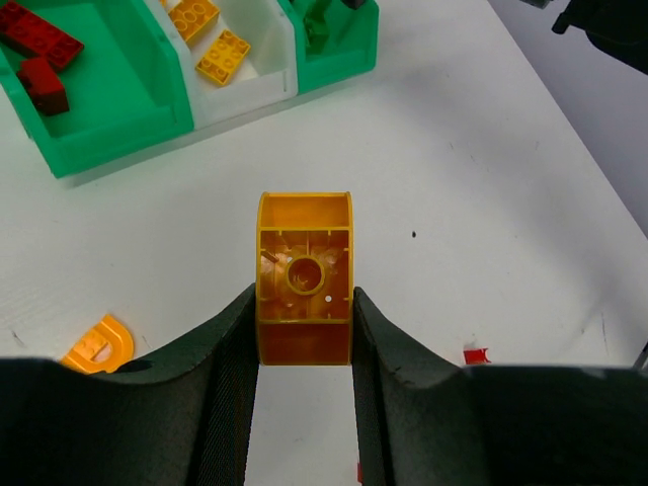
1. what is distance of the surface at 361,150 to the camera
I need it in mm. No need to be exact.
In camera coordinates, the surface at 361,150 has a depth of 468 millimeters.
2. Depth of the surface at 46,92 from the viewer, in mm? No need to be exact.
The depth of the surface at 46,92 is 312 millimeters.
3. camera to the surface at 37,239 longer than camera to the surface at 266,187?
No.
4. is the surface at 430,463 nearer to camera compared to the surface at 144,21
Yes.
